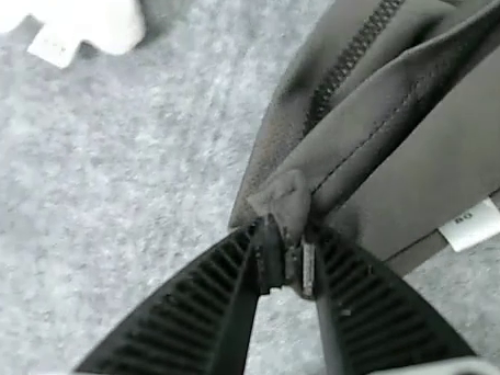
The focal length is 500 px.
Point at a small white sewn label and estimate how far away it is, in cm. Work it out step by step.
Location: (55, 48)
Endpoints: (47, 60), (60, 34)
Apparent size = sqrt((60 - 47)^2 + (60 - 34)^2) = 29 px
Real size: about 1.1 cm
Depth = focal length * real size / apparent size = 500 * 1.1 / 29 = 19.0 cm
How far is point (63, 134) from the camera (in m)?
0.198
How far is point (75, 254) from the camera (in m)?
0.207
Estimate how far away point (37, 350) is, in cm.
21.7
